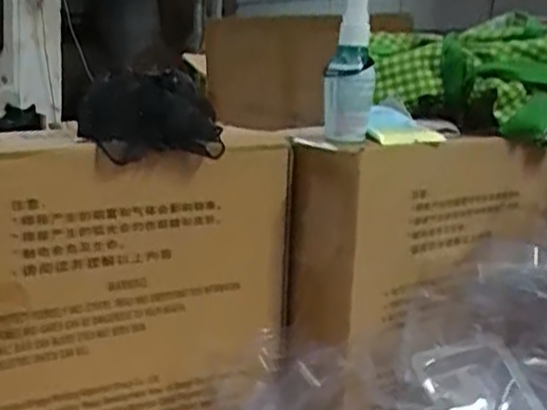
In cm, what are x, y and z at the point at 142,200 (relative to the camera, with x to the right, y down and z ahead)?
(-9.4, -0.3, 51.4)

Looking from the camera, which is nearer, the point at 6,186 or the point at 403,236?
the point at 6,186

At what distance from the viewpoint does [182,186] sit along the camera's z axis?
0.524m

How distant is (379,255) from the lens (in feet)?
1.904

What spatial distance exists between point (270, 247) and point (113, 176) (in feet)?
0.499

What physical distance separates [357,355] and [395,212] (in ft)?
0.385

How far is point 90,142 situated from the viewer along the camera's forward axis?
49.1 cm

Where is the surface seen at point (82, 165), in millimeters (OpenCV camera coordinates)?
(-128, -26, 476)

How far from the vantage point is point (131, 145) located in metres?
0.507

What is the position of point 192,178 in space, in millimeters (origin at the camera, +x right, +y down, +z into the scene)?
(-59, -19, 524)

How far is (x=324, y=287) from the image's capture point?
570mm

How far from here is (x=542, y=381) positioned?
0.558m

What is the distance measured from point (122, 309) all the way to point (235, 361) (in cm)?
11.2

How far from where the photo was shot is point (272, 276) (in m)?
0.594

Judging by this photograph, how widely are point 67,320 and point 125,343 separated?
5.0 centimetres

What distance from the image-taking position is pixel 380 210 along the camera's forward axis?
1.873 ft

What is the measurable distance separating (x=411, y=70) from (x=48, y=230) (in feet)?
1.256

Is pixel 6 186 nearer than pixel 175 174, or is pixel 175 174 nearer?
pixel 6 186

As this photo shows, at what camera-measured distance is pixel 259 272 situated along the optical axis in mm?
587

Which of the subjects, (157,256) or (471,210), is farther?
(471,210)

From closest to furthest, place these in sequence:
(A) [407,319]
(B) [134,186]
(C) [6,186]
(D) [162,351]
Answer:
(C) [6,186] < (B) [134,186] < (D) [162,351] < (A) [407,319]

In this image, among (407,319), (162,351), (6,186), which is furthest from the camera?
(407,319)

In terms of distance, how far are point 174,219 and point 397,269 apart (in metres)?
0.190
